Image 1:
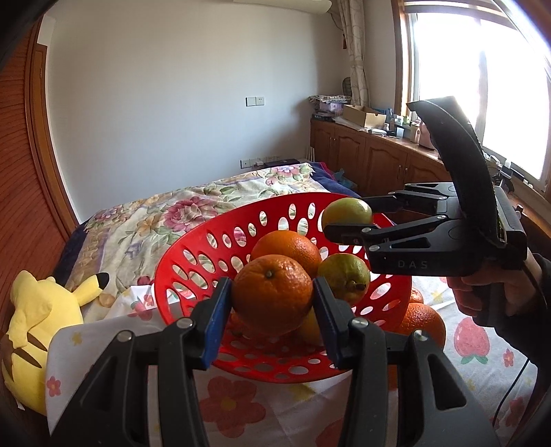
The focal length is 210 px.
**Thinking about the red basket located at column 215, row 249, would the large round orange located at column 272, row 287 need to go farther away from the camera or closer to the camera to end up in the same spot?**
farther

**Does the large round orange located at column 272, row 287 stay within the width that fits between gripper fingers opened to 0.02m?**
no

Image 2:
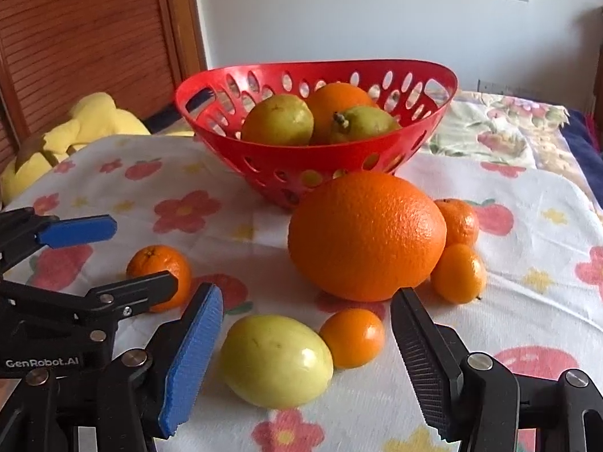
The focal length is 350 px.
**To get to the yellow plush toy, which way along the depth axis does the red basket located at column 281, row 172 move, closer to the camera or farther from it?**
farther

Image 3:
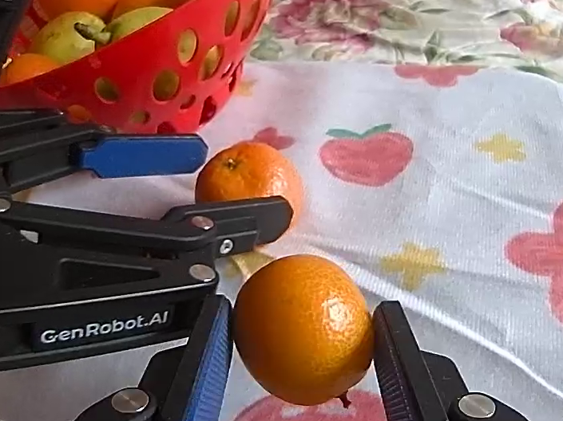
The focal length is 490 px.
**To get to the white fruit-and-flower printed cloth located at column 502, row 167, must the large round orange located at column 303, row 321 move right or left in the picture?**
right

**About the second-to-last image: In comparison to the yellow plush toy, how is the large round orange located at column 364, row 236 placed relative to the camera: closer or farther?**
closer

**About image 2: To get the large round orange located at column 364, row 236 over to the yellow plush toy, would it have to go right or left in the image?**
left

